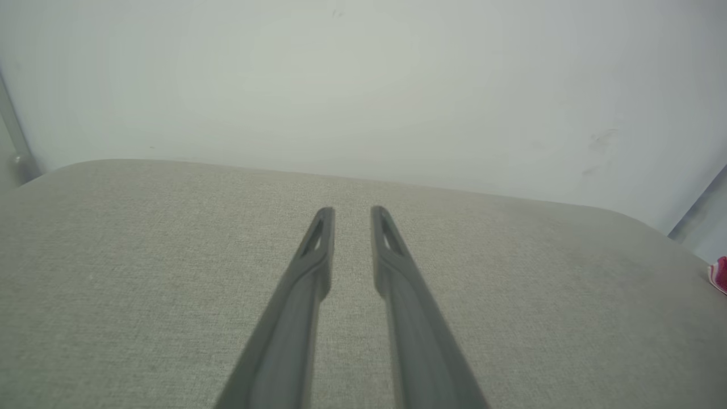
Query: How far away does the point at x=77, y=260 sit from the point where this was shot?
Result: The depth is 23.5cm.
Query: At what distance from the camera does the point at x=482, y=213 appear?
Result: Approximately 43.6cm.
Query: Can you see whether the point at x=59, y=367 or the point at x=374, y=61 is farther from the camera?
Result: Probably the point at x=374, y=61.
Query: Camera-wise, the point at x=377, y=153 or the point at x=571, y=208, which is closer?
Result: Should be the point at x=571, y=208.
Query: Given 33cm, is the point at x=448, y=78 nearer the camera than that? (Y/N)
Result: N
